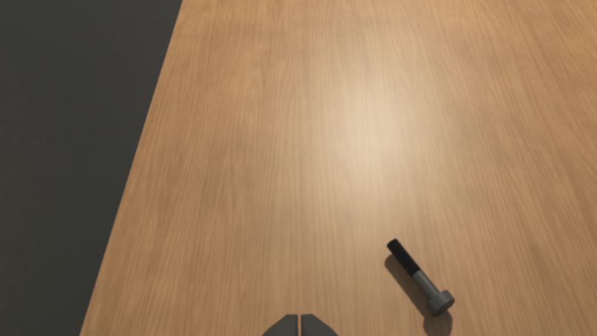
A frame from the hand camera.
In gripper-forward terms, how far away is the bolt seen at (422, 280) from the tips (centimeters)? 7.6 centimeters
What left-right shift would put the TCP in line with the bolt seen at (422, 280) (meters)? 0.066 meters right
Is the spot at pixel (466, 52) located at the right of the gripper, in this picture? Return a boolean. True
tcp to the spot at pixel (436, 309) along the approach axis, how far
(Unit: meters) 0.062 meters
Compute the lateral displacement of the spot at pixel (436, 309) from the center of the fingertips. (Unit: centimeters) 7.0 centimeters right
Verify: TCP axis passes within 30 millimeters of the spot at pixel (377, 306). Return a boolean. False
